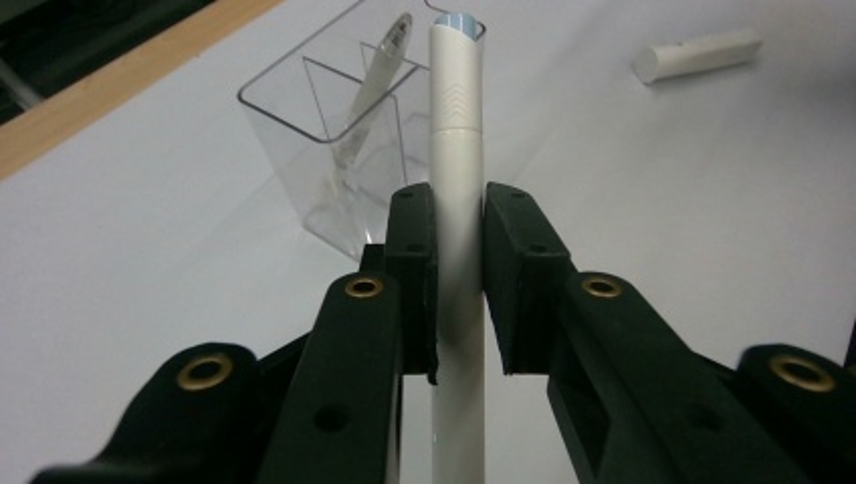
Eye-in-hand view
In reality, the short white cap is 24 mm wide.
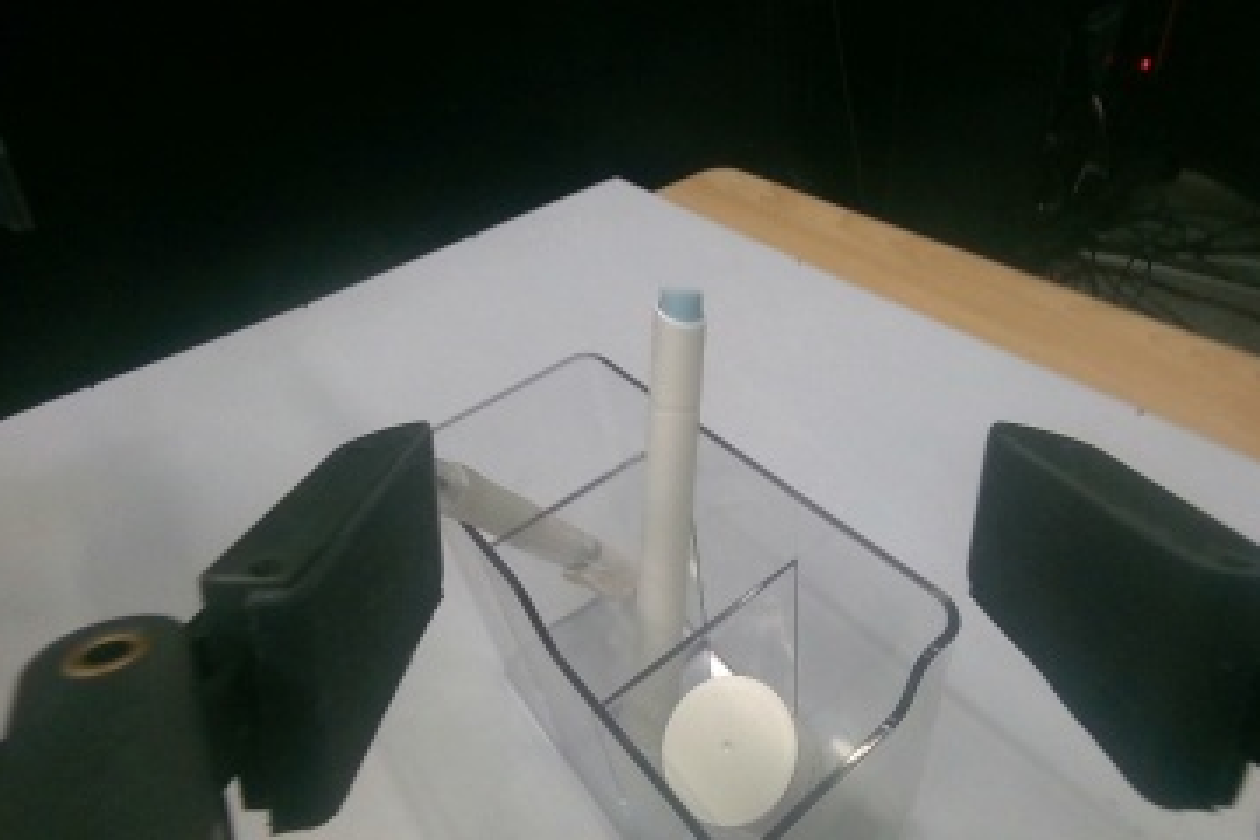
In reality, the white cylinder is 26 mm wide.
